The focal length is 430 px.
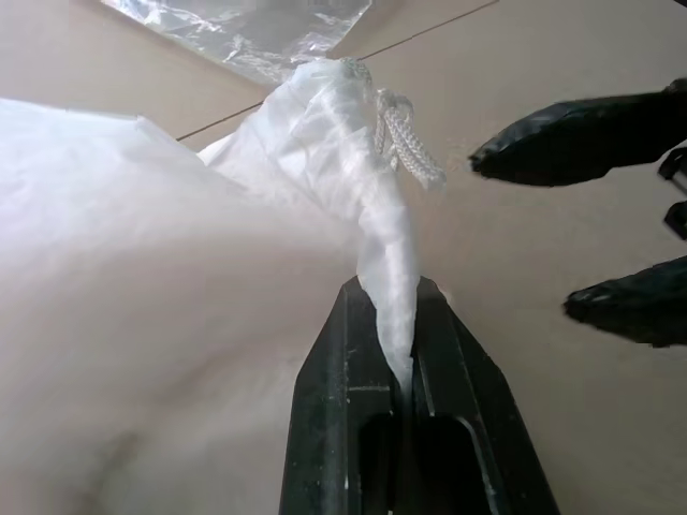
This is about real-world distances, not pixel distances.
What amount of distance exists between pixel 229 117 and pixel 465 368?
0.198m

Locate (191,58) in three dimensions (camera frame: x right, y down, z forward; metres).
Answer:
(-0.086, -0.114, 0.239)

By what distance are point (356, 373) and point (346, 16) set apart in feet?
1.012

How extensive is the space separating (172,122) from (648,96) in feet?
0.629

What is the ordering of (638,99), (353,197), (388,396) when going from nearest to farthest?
(388,396) → (353,197) → (638,99)

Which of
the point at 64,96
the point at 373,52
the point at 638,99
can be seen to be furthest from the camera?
the point at 373,52

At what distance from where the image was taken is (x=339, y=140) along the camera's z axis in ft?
0.289

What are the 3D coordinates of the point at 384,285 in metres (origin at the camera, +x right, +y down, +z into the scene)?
(0.007, 0.004, 0.070)

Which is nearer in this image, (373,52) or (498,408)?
(498,408)

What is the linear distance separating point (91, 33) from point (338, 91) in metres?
0.213

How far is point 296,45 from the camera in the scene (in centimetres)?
26.6

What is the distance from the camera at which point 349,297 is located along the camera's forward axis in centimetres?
7.1

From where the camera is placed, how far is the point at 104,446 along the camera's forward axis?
0.404 feet

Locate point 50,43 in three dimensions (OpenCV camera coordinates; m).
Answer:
(-0.151, -0.112, 0.218)

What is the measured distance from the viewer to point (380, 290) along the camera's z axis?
7.0 centimetres

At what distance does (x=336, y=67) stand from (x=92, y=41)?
199mm

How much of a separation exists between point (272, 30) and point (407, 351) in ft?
0.863

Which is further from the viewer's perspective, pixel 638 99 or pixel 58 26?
pixel 58 26

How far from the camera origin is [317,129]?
0.095m

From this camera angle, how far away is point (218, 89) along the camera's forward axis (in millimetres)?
230

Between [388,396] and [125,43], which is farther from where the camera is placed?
[125,43]

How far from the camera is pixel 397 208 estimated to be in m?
0.074

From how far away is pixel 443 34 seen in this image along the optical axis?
0.319 m
